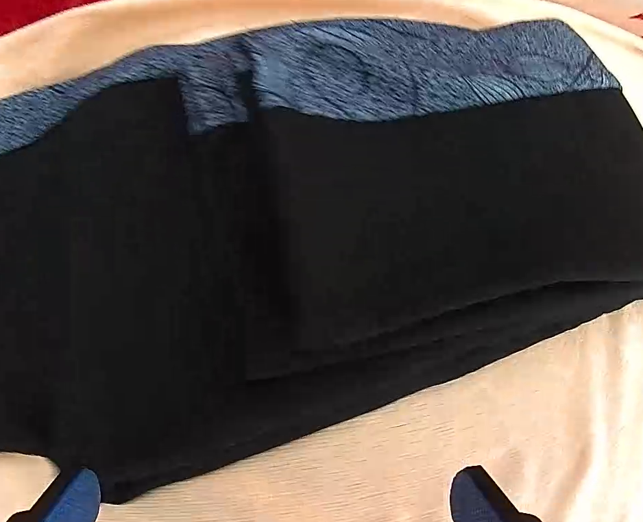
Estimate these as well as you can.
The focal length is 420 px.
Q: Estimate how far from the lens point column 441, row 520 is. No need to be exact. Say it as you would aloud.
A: one hundred seventy-two millimetres
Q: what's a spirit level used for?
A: it's used to check whether a surface is perfectly horizontal or vertical.
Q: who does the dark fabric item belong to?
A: can't tell from the photo.
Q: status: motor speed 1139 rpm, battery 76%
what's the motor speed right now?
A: the motor speed is 1139 rpm.
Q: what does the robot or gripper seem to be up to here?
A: it looks like it's folding or handling a piece of fabric.
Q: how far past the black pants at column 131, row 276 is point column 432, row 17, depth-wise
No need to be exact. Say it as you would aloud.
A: eighty-one millimetres
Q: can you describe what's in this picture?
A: a black piece of clothing or fabric with a blue-grey patterned strip along one edge is lying partly folded on a pale peach cloth. two gripper tips poke in at the bottom corners, and there's a bit of red showing at the top corners.
